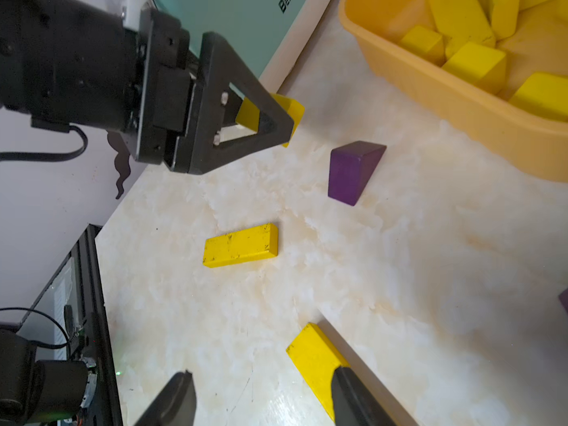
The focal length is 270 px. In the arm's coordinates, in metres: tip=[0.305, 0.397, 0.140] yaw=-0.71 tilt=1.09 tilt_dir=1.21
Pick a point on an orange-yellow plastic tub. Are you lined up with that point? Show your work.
Orange-yellow plastic tub: pixel (556, 151)
Going straight down, the gripper lands at: (365, 393)
Error right in the picture ≈ 0.126 m
Error up in the picture ≈ 0.098 m
Picture right, in the arm's axes = (cos(yaw), sin(yaw)) = (cos(-0.71), sin(-0.71)) = (0.758, -0.652)
Picture up, in the arm's axes = (-sin(yaw), cos(yaw)) = (0.652, 0.758)
Move = error right × picture right + error up × picture up = 0.126 × (0.758, -0.652) + 0.098 × (0.652, 0.758) = (0.159, -0.008) m
Target = tip + move = (0.305, 0.397) + (0.159, -0.008) = (0.464, 0.389) m
Distance to move = √(0.159² + (-0.008)²) = 0.159 m
Lined up (within 0.02 m)? 0.159 ≥ 0.02, so no
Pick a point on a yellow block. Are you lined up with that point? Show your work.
Yellow block: pixel (249, 245)
Going straight down, the gripper lands at: (365, 393)
Error right in the picture ≈ -0.088 m
Error up in the picture ≈ 0.122 m
Picture right, in the arm's axes = (cos(yaw), sin(yaw)) = (cos(-0.71), sin(-0.71)) = (0.758, -0.652)
Picture up, in the arm's axes = (-sin(yaw), cos(yaw)) = (0.652, 0.758)
Move = error right × picture right + error up × picture up = -0.088 × (0.758, -0.652) + 0.122 × (0.652, 0.758) = (0.013, 0.150) m
Target = tip + move = (0.305, 0.397) + (0.013, 0.150) = (0.318, 0.547) m
Distance to move = √(0.013² + 0.150²) = 0.151 m
Lined up (within 0.02 m)? 0.151 ≥ 0.02, so no
